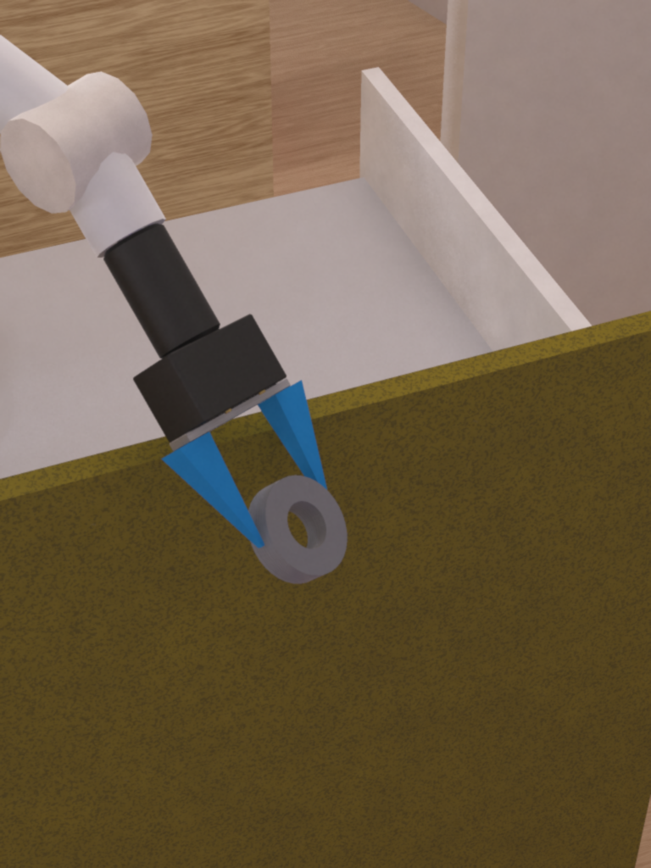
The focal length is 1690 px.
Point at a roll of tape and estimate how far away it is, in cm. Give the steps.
Position in the image: (315, 520)
Edges: (274, 483), (320, 576)
Size in pixels = √((320 - 274)² + (576 - 483)²) = 104 px
Actual size ≈ 6.5 cm
Distance from the camera = focal length × actual size / size in pixels = 1690 × 6.5 / 104 = 105.6 cm
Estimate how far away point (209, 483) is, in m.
1.04
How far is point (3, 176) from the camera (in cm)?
214.0
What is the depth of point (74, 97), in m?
1.05
